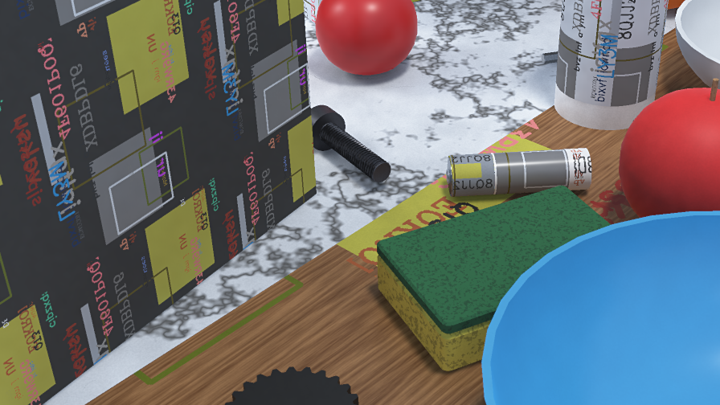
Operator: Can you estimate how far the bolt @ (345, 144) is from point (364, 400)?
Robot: 17.5 cm
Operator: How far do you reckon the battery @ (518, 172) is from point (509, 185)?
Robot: 0.8 cm
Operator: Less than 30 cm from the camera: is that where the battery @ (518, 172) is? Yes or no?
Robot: no
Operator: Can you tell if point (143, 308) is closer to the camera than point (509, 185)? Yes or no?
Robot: yes
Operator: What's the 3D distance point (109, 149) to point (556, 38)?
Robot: 36.7 cm
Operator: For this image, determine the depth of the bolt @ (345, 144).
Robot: 55.4 cm
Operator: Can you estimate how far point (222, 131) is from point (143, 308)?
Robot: 8.4 cm
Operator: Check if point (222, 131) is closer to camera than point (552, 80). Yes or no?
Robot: yes
